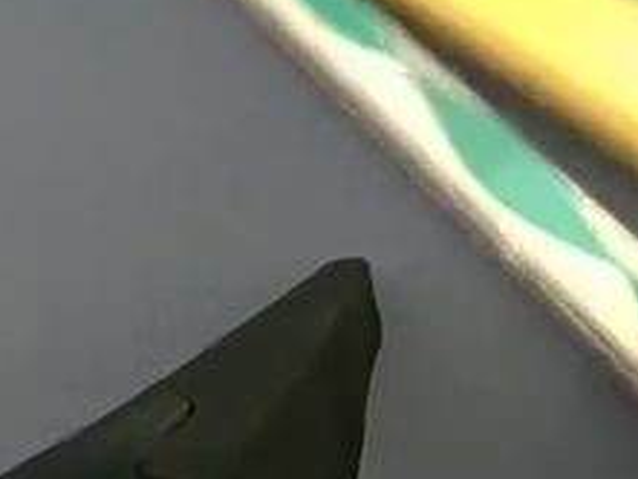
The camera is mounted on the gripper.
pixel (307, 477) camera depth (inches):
3.2
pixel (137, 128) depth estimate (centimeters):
10.5
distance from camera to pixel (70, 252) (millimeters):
104
